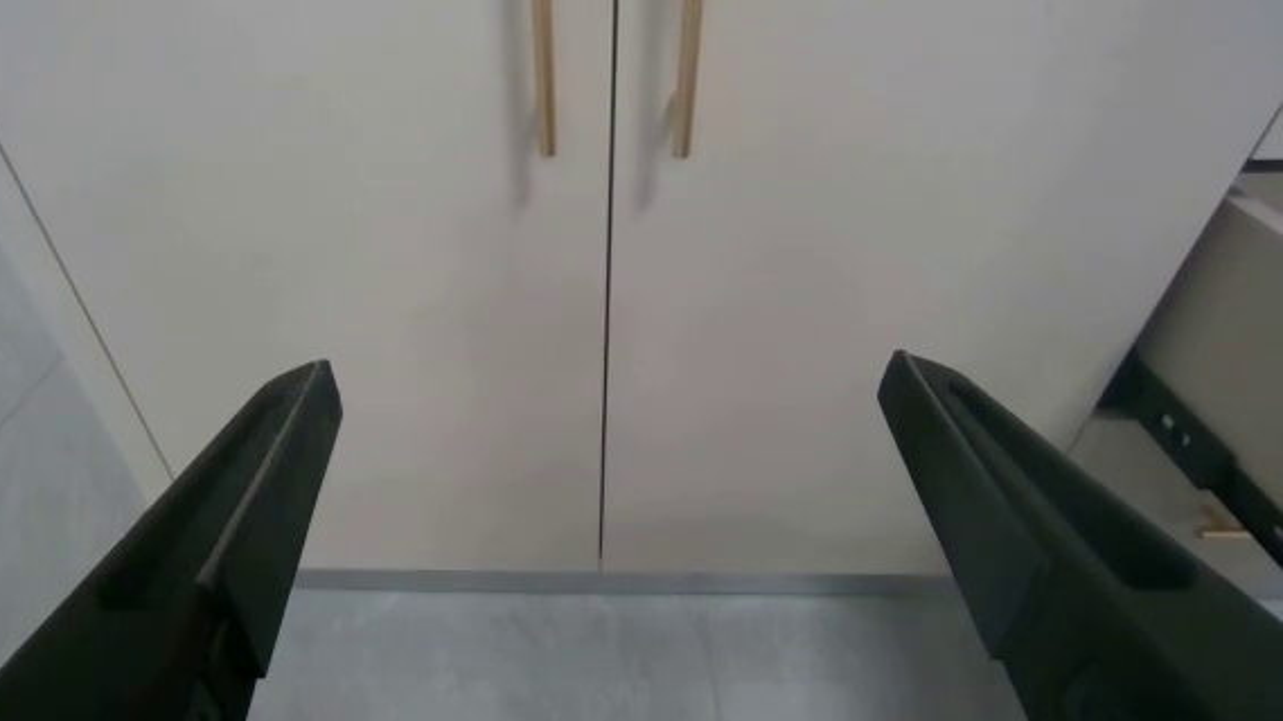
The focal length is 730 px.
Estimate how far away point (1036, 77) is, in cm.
43.2
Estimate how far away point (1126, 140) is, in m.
0.458
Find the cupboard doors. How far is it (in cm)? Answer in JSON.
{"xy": [788, 294], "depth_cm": 53.8}
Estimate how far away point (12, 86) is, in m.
0.444
